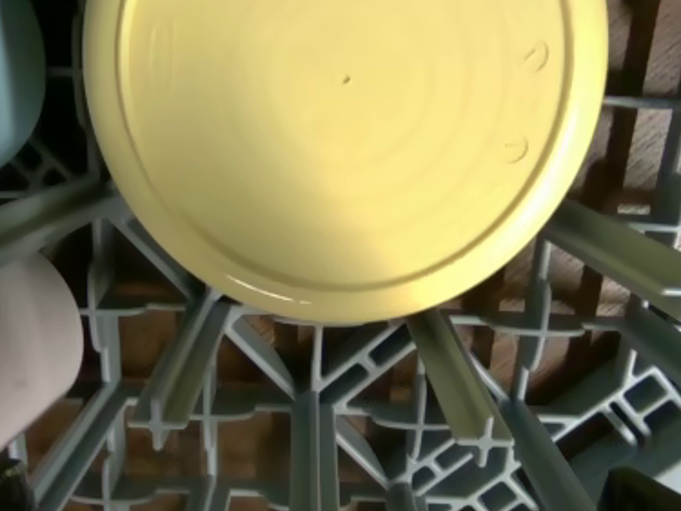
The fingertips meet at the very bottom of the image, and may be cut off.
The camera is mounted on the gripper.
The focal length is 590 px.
claw alignment to the yellow bowl at (x=345, y=119)	Right: 0.6 centimetres, up: 5.2 centimetres.
the yellow bowl at (x=345, y=119) approach depth from fingertips	4.0 centimetres.
